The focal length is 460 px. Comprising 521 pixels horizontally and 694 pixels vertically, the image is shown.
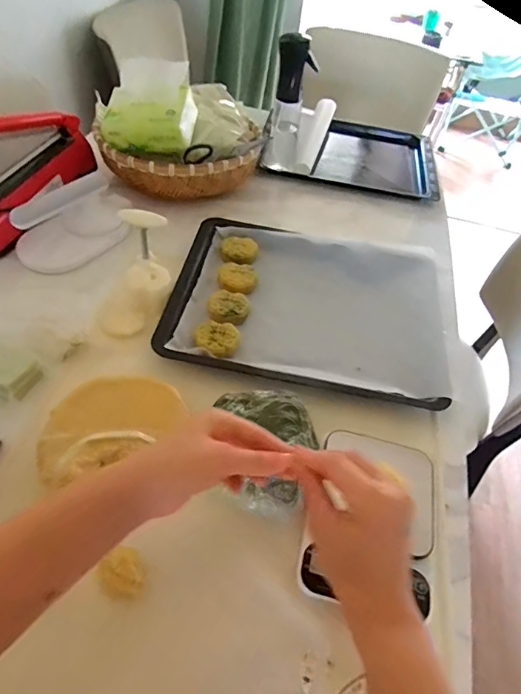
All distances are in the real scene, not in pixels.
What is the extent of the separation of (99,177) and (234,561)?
1.954 ft

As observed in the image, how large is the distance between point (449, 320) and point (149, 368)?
1.469ft

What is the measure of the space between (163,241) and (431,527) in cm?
64.0

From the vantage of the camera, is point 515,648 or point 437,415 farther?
point 515,648

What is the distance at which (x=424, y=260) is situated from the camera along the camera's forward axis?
750mm

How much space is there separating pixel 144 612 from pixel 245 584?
0.10 metres

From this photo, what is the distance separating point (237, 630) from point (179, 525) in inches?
4.25

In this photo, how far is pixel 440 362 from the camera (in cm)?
61.8

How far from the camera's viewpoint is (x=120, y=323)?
2.040 ft

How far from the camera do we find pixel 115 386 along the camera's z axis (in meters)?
0.54

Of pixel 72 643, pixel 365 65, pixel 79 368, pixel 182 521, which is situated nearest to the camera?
pixel 72 643

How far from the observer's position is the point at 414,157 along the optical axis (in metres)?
1.06

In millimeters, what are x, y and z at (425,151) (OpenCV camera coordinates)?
(380, -450, 1053)

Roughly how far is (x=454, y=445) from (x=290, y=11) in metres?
1.64

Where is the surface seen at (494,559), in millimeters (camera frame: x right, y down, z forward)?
(614, 558, 1200)

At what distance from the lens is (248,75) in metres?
1.66

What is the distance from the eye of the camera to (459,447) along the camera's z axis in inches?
22.51

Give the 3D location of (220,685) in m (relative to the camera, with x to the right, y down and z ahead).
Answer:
(-0.035, 0.296, 0.400)

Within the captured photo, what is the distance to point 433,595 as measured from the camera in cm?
44.8

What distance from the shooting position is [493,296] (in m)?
1.01

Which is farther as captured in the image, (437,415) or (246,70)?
(246,70)

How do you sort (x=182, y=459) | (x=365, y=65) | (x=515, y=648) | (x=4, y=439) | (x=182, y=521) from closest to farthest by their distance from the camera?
1. (x=182, y=459)
2. (x=182, y=521)
3. (x=4, y=439)
4. (x=515, y=648)
5. (x=365, y=65)

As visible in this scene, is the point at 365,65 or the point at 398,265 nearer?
the point at 398,265
